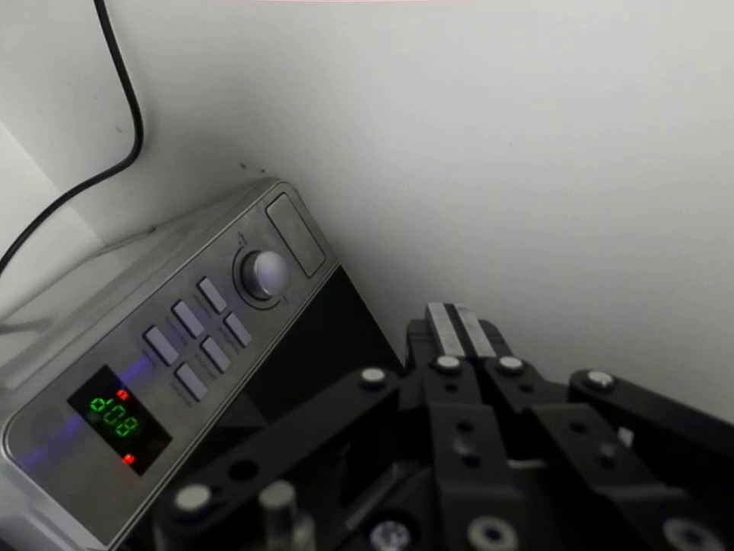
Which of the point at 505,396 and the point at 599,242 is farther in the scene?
the point at 599,242

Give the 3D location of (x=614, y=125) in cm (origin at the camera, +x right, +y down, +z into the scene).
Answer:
(12.8, -7.8, 27.6)

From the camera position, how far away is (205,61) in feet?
1.17

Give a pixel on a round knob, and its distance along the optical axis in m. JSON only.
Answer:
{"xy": [264, 274], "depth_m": 0.323}

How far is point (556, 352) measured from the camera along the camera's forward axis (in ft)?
1.26

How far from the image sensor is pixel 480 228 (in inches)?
13.68

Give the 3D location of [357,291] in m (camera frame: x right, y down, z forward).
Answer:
(-0.008, 0.012, 0.411)

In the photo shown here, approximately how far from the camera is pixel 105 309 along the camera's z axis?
0.28 metres

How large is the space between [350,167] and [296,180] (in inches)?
2.00

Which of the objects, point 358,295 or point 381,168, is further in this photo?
point 358,295

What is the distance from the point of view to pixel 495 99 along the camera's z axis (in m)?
0.29

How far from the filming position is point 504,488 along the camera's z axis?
0.08m

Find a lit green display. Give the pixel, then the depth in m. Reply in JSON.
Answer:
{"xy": [122, 418], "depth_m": 0.252}

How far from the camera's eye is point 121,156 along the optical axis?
0.46 metres

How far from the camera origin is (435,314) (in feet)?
0.52

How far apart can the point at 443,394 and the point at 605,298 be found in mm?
266

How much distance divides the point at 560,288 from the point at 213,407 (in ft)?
0.76

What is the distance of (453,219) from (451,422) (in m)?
0.27

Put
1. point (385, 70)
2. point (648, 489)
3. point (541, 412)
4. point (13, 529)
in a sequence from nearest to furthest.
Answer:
point (648, 489), point (541, 412), point (385, 70), point (13, 529)
